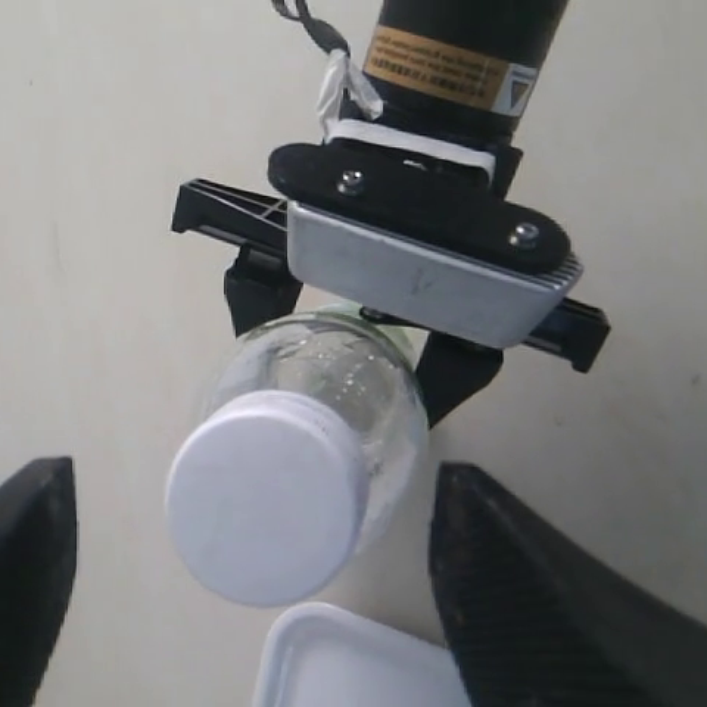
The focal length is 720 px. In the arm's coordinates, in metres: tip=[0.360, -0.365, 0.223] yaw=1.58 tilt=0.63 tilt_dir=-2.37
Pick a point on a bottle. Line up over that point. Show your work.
Bottle: pixel (352, 376)
Going straight down, the gripper lands at: (307, 498)
Gap right in the image ≈ -0.008 m, after correcting for the viewing angle (in raw pixels, the point is right of the landing spot)
Gap up in the image ≈ 0.023 m
Image right, in the arm's axes = (cos(yaw), sin(yaw)) = (cos(1.58), sin(1.58)) = (-0.009, 1.000)
Image up, in the arm's axes = (-sin(yaw), cos(yaw)) = (-1.000, -0.009)
Move = gap right × image right + gap up × image up = -0.008 × (-0.009, 1.000) + 0.023 × (-1.000, -0.009) = (-0.023, -0.008) m
Goal = tip + move = (0.360, -0.365) + (-0.023, -0.008) = (0.337, -0.373) m
Distance to move = √((-0.023)² + (-0.008)²) = 0.024 m
Already lined up (within 0.02 m)? 0.024 ≥ 0.02, so no
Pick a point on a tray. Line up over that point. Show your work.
Tray: pixel (360, 665)
Going straight down, the gripper lands at: (307, 498)
Gap right in the image ≈ -0.067 m, after correcting for the viewing angle (in raw pixels, the point is right of the landing spot)
Gap up in the image ≈ -0.116 m
Image right, in the arm's axes = (cos(yaw), sin(yaw)) = (cos(1.58), sin(1.58)) = (-0.009, 1.000)
Image up, in the arm's axes = (-sin(yaw), cos(yaw)) = (-1.000, -0.009)
Move = gap right × image right + gap up × image up = -0.067 × (-0.009, 1.000) + (-0.116) × (-1.000, -0.009) = (0.117, -0.066) m
Goal = tip + move = (0.360, -0.365) + (0.117, -0.066) = (0.477, -0.431) m
Distance to move = √(0.117² + (-0.066)²) = 0.134 m
Already lined up (within 0.02 m)? 0.134 ≥ 0.02, so no
